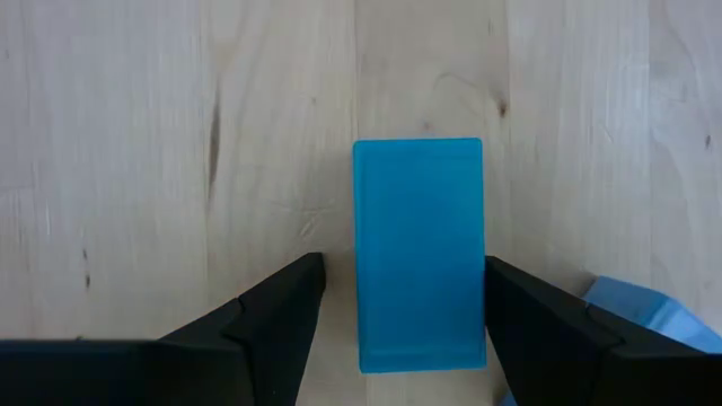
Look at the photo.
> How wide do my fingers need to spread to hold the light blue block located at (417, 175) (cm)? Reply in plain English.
The real width of the light blue block located at (417, 175) is roughly 3.2 centimetres.
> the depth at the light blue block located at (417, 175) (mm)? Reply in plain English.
Looking through the camera, the light blue block located at (417, 175) is about 89 millimetres away.
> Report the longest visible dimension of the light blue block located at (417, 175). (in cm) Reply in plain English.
The estimated length of the light blue block located at (417, 175) is 5.7 centimetres.
